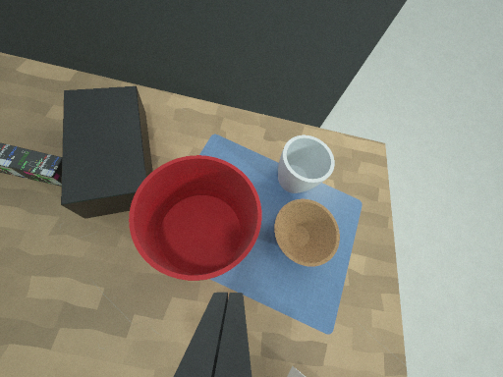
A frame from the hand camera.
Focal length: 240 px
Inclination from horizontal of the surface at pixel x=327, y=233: 52 degrees
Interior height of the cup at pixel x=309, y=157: 0.062m
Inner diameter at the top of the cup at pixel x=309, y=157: 0.063m
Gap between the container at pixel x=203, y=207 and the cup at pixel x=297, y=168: 0.066m
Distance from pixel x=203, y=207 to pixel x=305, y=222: 0.148m
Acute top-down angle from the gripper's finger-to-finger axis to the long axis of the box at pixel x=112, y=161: 75 degrees
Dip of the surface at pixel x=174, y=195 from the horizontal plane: 84 degrees
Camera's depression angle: 65 degrees
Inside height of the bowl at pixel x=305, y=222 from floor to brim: 0.033m
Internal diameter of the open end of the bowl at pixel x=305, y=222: 0.082m
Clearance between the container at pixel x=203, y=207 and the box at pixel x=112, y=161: 0.010m
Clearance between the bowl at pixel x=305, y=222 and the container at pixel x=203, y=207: 0.033m
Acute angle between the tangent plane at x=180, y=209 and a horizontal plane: 1 degree
